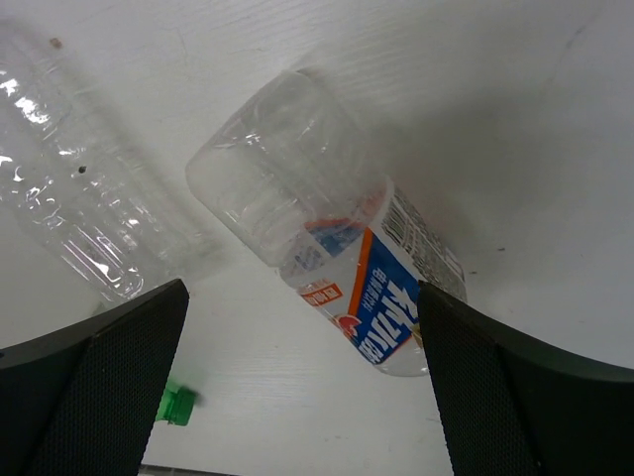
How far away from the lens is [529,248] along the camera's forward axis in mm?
217

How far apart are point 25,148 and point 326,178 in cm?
20.3

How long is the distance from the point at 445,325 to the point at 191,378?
323 mm

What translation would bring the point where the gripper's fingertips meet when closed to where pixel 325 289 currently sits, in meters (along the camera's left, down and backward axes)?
(-0.010, 0.004, -0.028)

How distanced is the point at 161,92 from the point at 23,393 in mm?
181

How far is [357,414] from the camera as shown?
1.147ft

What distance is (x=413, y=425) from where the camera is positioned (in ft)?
1.12

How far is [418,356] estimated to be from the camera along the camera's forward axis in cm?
19.0

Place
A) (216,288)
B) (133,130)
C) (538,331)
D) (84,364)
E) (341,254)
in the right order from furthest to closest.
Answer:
(216,288), (538,331), (133,130), (341,254), (84,364)

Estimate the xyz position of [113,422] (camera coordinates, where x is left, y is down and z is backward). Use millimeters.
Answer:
(52, 46, -98)

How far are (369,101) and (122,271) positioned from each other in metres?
0.23

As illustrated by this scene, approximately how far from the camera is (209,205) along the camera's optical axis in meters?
0.25

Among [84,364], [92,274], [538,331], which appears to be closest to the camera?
[84,364]

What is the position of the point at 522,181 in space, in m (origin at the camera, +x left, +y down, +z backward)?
(-0.104, -0.032, -0.196)

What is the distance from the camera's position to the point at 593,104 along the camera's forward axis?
169 millimetres

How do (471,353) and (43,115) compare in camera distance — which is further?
(43,115)

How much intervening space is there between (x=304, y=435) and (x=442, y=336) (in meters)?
0.33

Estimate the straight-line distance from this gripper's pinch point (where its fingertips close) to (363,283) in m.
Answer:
0.03

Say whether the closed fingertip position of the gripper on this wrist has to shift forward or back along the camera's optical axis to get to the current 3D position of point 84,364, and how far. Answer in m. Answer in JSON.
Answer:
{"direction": "back", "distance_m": 0.063}

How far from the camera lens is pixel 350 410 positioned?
1.144 feet

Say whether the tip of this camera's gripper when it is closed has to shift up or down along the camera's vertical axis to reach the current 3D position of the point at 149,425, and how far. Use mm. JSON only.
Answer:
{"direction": "down", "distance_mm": 40}

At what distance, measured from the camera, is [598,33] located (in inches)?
6.09

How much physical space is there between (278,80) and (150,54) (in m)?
0.07

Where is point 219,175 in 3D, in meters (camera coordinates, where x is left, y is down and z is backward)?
(0.059, -0.041, -0.232)

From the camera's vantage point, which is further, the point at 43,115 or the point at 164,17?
the point at 43,115

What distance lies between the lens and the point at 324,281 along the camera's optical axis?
0.574 ft

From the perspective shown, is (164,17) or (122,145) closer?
(164,17)
